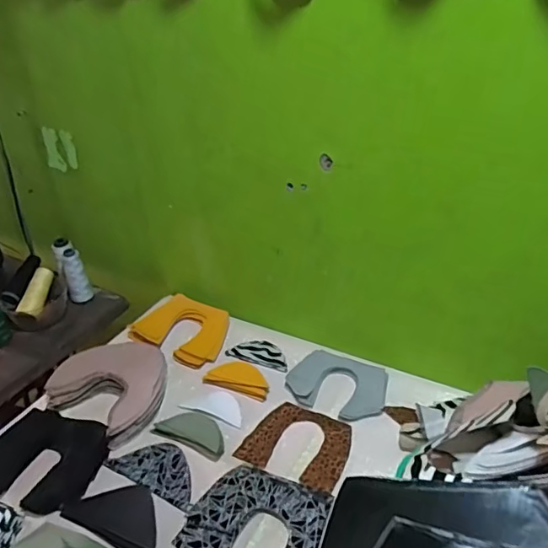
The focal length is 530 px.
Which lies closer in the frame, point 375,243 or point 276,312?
point 375,243

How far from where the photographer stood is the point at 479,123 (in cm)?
62.4

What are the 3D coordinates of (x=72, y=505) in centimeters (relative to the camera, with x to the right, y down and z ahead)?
(-26.2, 30.1, 68.7)

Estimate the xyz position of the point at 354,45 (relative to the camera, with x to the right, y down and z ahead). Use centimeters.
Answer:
(9.8, -27.8, 64.2)

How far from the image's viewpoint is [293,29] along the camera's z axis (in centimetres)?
67.0

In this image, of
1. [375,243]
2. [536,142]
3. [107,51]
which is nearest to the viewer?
[536,142]

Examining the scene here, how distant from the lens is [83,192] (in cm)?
105.4

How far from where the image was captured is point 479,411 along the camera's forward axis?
0.66 m

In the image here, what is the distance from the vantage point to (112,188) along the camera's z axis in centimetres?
102.5

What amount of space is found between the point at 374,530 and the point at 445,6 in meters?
0.52

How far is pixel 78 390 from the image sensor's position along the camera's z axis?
83.1 cm

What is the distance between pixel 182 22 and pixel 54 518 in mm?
685

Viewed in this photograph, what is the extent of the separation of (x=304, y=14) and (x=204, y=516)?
2.079 ft

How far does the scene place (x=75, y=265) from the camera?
1.04 meters

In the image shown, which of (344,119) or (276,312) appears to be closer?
(344,119)

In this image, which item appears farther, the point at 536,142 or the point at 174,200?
the point at 174,200

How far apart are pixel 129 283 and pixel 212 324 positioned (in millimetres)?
253

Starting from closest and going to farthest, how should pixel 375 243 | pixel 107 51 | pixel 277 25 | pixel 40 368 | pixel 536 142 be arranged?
pixel 536 142, pixel 277 25, pixel 375 243, pixel 107 51, pixel 40 368

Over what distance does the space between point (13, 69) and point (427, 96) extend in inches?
29.68

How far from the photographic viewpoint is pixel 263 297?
3.095ft

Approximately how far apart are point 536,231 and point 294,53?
38.0 centimetres

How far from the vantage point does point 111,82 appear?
2.929 feet

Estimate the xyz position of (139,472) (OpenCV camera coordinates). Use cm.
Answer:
(-18.3, 27.1, 72.1)
